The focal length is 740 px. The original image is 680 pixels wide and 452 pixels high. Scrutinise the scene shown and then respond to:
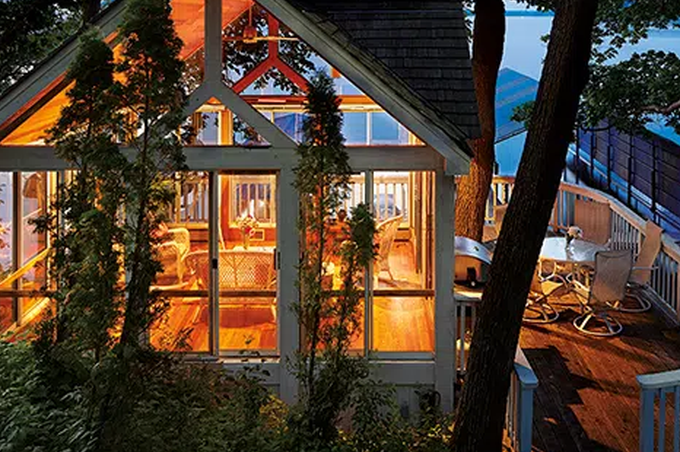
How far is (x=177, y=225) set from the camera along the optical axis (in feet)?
31.2

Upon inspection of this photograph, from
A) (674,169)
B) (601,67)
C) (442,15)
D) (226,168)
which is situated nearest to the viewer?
(226,168)

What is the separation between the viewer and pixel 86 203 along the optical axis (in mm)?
4898

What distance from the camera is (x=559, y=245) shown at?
11304 mm

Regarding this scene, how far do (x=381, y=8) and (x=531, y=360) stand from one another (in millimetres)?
4936

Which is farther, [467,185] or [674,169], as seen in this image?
[674,169]

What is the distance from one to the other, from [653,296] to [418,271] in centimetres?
401

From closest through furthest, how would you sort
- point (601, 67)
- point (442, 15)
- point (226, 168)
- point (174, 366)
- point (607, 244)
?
point (174, 366)
point (226, 168)
point (442, 15)
point (607, 244)
point (601, 67)

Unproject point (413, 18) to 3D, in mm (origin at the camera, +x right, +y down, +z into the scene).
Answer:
(954, -2688, 9323)

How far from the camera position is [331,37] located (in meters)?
7.19

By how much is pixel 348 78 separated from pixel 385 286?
2.58 m

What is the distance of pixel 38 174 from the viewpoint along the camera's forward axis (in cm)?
893

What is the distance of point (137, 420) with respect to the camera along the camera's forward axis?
16.1 ft

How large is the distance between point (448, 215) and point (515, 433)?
7.36 feet

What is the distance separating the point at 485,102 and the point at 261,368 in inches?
307

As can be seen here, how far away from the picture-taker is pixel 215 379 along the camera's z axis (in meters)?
6.68

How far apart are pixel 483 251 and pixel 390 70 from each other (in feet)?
11.7

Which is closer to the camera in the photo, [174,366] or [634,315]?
[174,366]

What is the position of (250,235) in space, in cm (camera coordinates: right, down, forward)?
(-108, 11, 906)

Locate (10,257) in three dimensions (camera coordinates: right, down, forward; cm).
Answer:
(-376, 35, 874)

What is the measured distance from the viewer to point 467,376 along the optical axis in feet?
21.4

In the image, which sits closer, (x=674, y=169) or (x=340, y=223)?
(x=340, y=223)

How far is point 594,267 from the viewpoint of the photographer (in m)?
10.1
